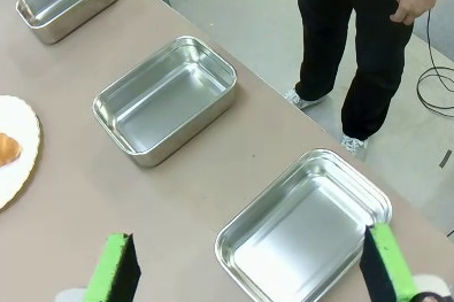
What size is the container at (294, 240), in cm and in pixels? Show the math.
Physical size ≈ 18.4 cm
Edges: (245, 290), (361, 174)
Size in the image = sqrt((361 - 245)^2 + (290 - 174)^2) = 164 px
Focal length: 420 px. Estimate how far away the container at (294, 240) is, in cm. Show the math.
Distance = focal length * physical size / size in the image = 420 * 18.4 / 164 = 47.1 cm
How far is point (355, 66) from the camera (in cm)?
167.6
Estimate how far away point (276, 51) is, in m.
1.787
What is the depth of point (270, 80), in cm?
171.3
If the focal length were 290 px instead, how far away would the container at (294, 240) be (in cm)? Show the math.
Distance = focal length * physical size / size in the image = 290 * 18.4 / 164 = 32.5 cm
